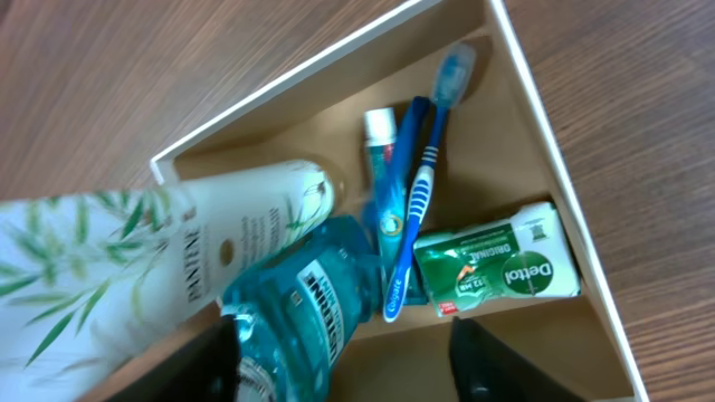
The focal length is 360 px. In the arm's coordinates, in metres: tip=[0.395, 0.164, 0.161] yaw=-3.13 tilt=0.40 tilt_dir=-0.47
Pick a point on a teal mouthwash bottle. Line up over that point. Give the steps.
Teal mouthwash bottle: at (298, 303)
Where the gripper would land: (440, 194)
Error right in the image ≈ -0.051 m
Error up in the image ≈ -0.035 m
Image right, in the arm's axes = (cos(yaw), sin(yaw)) = (cos(-3.13), sin(-3.13)) = (-1.000, -0.012)
Image up, in the arm's axes = (-sin(yaw), cos(yaw)) = (0.012, -1.000)
Move = error right × image right + error up × image up = -0.051 × (-1.000, -0.012) + (-0.035) × (0.012, -1.000) = (0.051, 0.036) m
Goal = tip + move = (0.395, 0.164) + (0.051, 0.036) = (0.446, 0.200) m
Length of the move = √(0.051² + 0.036²) = 0.062 m
Already lined up (within 0.02 m)? 0.062 ≥ 0.02, so no
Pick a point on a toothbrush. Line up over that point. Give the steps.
Toothbrush: at (458, 61)
Where the gripper would land: (440, 194)
Error right in the image ≈ 0.006 m
Error up in the image ≈ 0.085 m
Image right, in the arm's axes = (cos(yaw), sin(yaw)) = (cos(-3.13), sin(-3.13)) = (-1.000, -0.012)
Image up, in the arm's axes = (-sin(yaw), cos(yaw)) = (0.012, -1.000)
Move = error right × image right + error up × image up = 0.006 × (-1.000, -0.012) + 0.085 × (0.012, -1.000) = (-0.005, -0.085) m
Goal = tip + move = (0.395, 0.164) + (-0.005, -0.085) = (0.390, 0.079) m
Length of the move = √((-0.005)² + (-0.085)²) = 0.085 m
Already lined up (within 0.02 m)? 0.085 ≥ 0.02, so no
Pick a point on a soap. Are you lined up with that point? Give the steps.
Soap: at (503, 258)
Where the gripper would land: (440, 194)
Error right in the image ≈ 0.042 m
Error up in the image ≈ -0.027 m
Image right, in the arm's axes = (cos(yaw), sin(yaw)) = (cos(-3.13), sin(-3.13)) = (-1.000, -0.012)
Image up, in the arm's axes = (-sin(yaw), cos(yaw)) = (0.012, -1.000)
Move = error right × image right + error up × image up = 0.042 × (-1.000, -0.012) + (-0.027) × (0.012, -1.000) = (-0.042, 0.026) m
Goal = tip + move = (0.395, 0.164) + (-0.042, 0.026) = (0.353, 0.190) m
Length of the move = √((-0.042)² + 0.026²) = 0.049 m
Lined up (within 0.02 m)? 0.049 ≥ 0.02, so no
